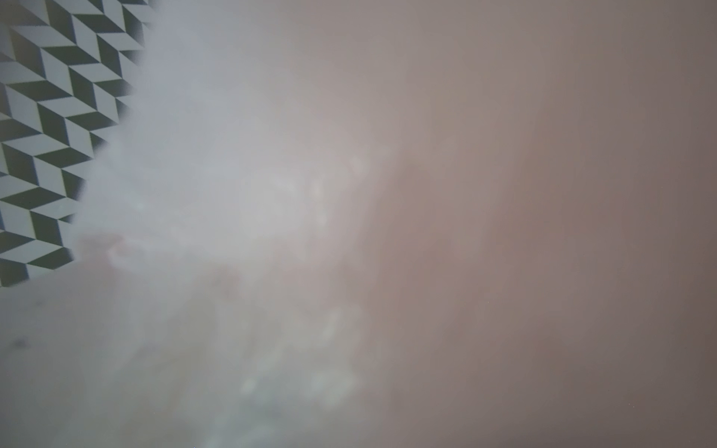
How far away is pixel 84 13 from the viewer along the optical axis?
31.4cm

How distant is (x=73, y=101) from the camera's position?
300mm
